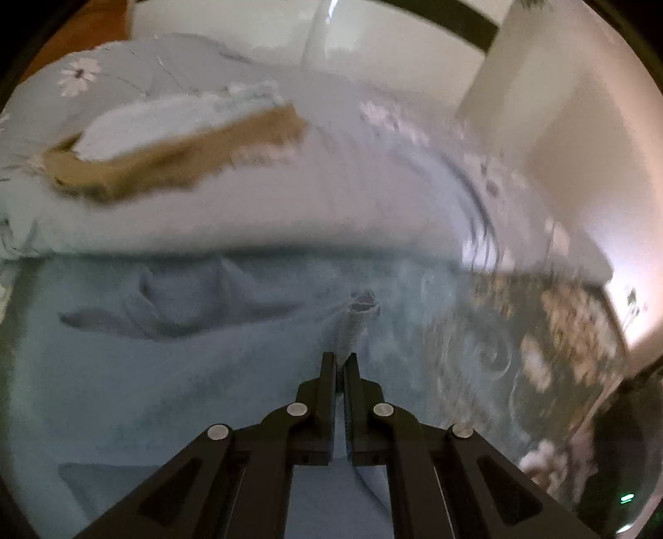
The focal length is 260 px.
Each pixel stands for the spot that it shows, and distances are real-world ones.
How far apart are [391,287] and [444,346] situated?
0.282ft

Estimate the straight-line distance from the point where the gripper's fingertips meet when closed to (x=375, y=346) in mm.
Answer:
107

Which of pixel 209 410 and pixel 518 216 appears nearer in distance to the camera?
pixel 209 410

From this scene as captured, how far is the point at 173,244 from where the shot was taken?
0.636 ft

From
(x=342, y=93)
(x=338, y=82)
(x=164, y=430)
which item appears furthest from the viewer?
(x=338, y=82)

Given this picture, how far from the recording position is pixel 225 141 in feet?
0.805

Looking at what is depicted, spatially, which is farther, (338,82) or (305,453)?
(338,82)

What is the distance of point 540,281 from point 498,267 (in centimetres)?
13.9

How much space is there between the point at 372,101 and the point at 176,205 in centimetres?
72.2

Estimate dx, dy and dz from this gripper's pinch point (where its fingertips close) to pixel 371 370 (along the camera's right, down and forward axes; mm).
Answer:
(32, 37, 85)

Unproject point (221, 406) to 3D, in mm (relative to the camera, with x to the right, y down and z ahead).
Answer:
(-88, 91, 166)

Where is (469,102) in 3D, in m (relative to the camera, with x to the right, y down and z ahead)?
(0.901, -1.251, 1.179)

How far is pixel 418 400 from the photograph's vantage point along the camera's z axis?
8.17 inches

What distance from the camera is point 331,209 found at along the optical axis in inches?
9.85

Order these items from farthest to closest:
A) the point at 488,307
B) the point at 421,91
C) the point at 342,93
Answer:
the point at 421,91 > the point at 342,93 > the point at 488,307

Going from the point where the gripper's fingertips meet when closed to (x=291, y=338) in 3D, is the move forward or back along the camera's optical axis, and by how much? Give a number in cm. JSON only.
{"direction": "forward", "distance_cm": 8.3}

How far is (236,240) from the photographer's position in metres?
0.215

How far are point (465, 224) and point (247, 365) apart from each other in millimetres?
320

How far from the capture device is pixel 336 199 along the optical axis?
0.260m

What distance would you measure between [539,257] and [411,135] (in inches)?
16.00

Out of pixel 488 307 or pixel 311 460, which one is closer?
pixel 311 460

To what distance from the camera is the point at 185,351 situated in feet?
0.593

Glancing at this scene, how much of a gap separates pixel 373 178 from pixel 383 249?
111 mm

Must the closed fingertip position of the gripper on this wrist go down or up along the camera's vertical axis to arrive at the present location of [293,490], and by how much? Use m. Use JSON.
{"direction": "down", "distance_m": 0.115}

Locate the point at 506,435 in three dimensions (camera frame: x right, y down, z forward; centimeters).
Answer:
(18.8, 16.1, 19.7)

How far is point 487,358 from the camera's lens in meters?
0.249

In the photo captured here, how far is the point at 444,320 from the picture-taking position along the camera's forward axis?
26.5 centimetres
